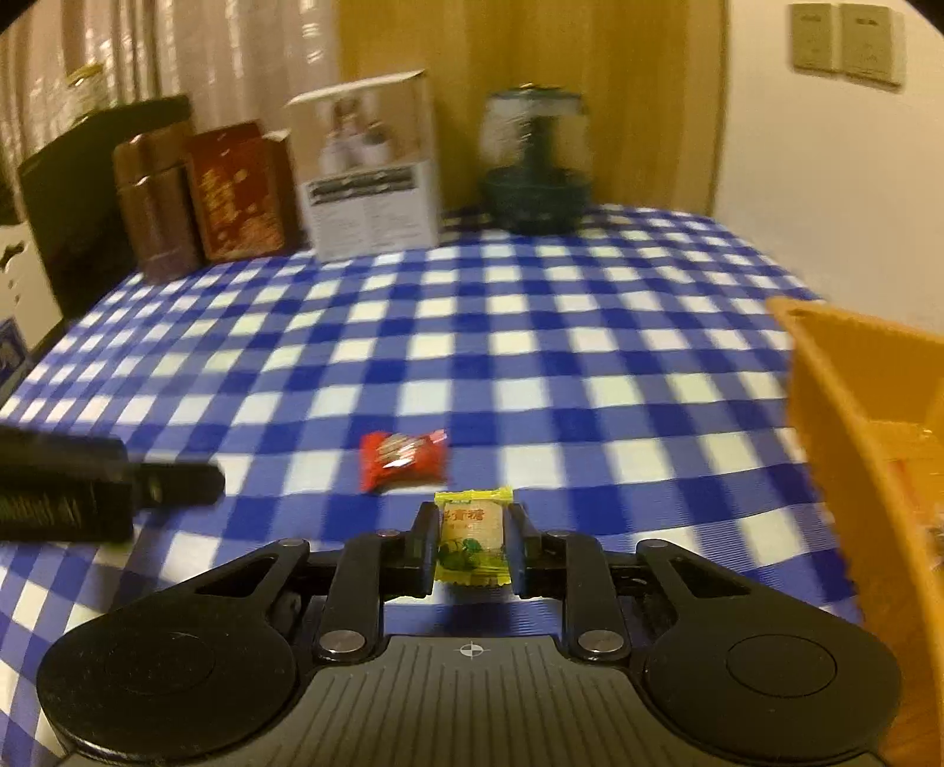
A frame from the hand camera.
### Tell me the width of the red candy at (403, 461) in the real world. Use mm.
24 millimeters.

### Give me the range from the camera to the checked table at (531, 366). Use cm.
27.1 centimeters.

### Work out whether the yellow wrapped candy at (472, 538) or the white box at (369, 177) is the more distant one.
The white box.

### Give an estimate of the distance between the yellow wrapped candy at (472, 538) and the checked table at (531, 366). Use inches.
6.2 inches.

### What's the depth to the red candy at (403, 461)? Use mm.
200 millimeters.

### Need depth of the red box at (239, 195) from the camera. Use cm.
40.4 centimeters.

